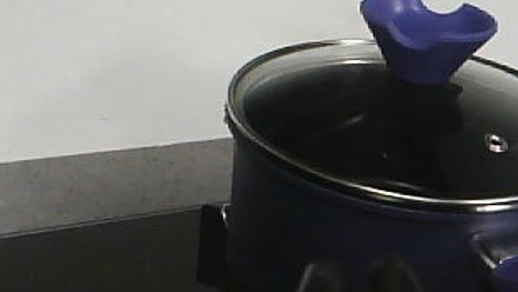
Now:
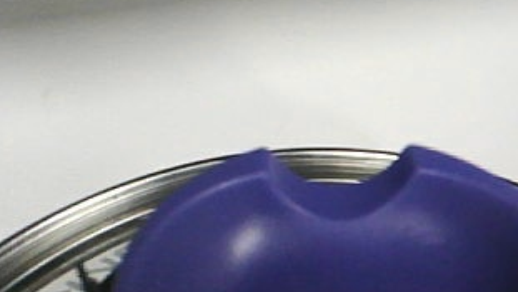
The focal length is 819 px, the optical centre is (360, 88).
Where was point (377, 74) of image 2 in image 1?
out of view
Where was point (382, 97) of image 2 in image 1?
out of view
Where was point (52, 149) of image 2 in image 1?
out of view
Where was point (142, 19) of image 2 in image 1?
out of view
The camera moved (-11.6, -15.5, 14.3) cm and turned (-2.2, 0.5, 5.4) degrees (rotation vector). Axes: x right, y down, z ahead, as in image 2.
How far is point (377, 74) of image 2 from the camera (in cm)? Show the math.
In image 1: out of view, so can't triangulate
Estimated depth ~ 40.8 cm
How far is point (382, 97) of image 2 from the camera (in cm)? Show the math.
In image 1: out of view, so can't triangulate
Estimated depth ~ 41.4 cm
